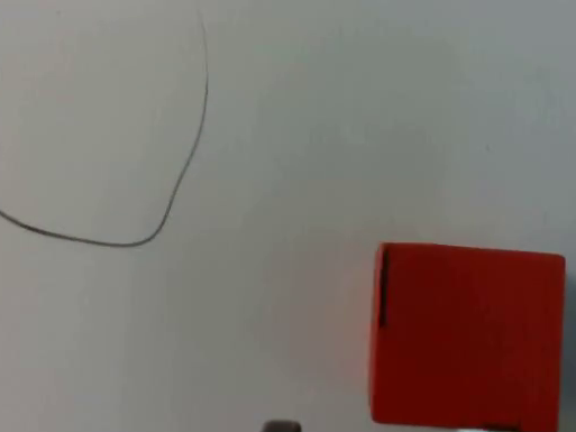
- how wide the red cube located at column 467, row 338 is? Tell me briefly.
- I'd estimate 5.1 cm.
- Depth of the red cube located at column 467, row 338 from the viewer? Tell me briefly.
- I'd say 18.7 cm.
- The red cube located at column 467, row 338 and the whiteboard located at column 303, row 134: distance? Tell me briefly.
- Just about 10.3 cm.
